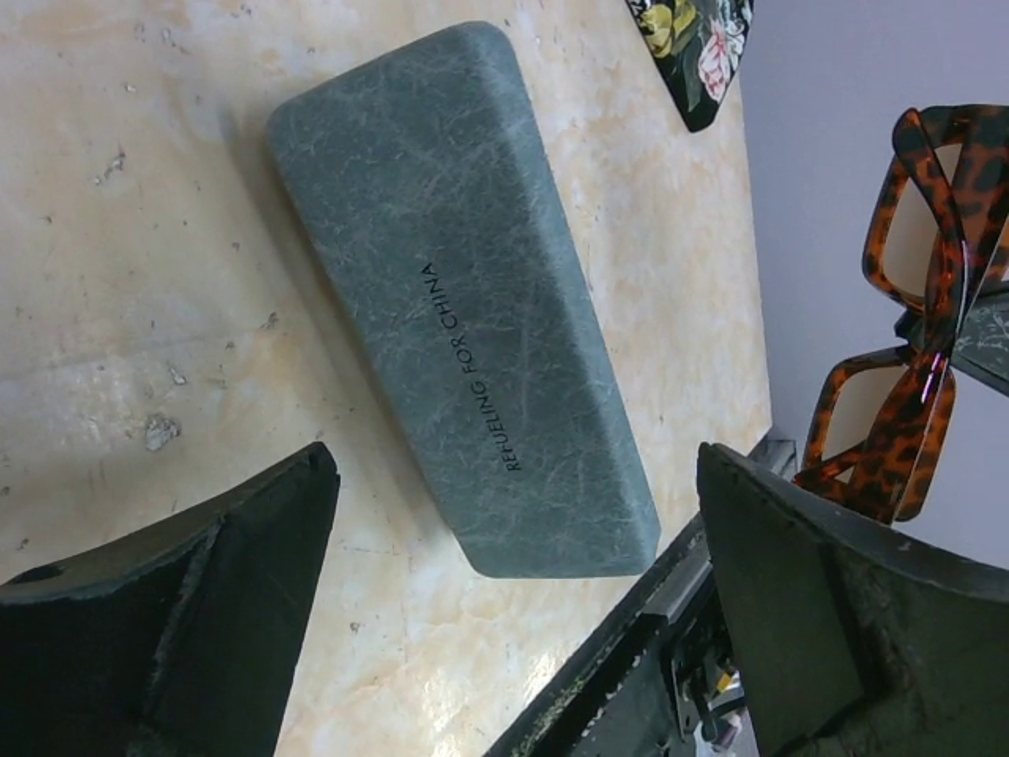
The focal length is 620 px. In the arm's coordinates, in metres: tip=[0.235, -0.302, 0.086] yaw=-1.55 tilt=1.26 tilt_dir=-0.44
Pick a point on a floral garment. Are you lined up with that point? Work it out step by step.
Floral garment: at (696, 38)
Spot straight below the gripper: (325, 462)
Offset right in the image ≈ 0.267 m
Offset up in the image ≈ 0.299 m
Image right, in the arm's axes = (cos(yaw), sin(yaw)) = (cos(-1.55), sin(-1.55)) = (0.021, -1.000)
Image up, in the arm's axes = (-sin(yaw), cos(yaw)) = (1.000, 0.021)
Move = offset right × image right + offset up × image up = 0.267 × (0.021, -1.000) + 0.299 × (1.000, 0.021) = (0.305, -0.261) m
Goal = tip + move = (0.235, -0.302) + (0.305, -0.261) = (0.540, -0.563) m
Length of the move = √(0.305² + (-0.261)²) = 0.401 m
Lined up (within 0.02 m)? 0.401 ≥ 0.02, so no
